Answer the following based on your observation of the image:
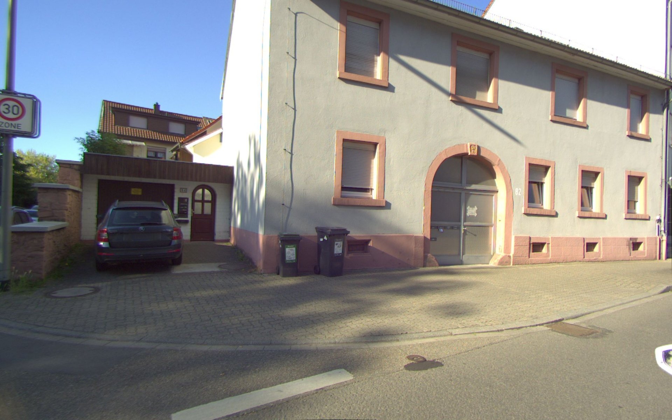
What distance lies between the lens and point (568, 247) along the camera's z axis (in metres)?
11.7

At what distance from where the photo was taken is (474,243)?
418 inches

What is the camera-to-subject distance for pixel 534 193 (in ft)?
38.6

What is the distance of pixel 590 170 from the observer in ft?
40.4

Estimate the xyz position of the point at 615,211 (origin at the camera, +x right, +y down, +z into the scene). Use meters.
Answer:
(10.35, -0.03, 12.87)

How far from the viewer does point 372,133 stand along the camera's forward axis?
8.89 meters

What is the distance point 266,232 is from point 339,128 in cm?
303

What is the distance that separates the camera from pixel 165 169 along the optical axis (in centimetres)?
1135

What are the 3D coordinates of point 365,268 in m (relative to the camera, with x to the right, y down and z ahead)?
(0.64, 1.27, 8.12)

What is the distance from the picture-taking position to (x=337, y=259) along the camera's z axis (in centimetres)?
785

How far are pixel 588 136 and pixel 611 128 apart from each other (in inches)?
57.1

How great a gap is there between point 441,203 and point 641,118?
32.4ft

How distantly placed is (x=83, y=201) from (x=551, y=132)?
50.0 feet

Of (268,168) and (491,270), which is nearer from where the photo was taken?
(268,168)

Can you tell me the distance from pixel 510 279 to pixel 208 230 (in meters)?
10.2

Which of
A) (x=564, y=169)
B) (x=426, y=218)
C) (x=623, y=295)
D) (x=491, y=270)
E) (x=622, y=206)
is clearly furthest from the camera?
(x=622, y=206)

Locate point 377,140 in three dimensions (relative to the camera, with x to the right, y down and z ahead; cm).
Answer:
(101, -178, 890)

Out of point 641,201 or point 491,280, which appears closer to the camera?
point 491,280

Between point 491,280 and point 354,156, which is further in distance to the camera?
point 354,156

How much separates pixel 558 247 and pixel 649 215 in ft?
17.9

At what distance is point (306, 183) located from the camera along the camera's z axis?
818 cm

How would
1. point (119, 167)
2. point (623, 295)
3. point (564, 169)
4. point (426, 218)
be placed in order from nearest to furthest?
point (623, 295), point (426, 218), point (119, 167), point (564, 169)

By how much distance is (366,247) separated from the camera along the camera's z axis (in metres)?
8.80
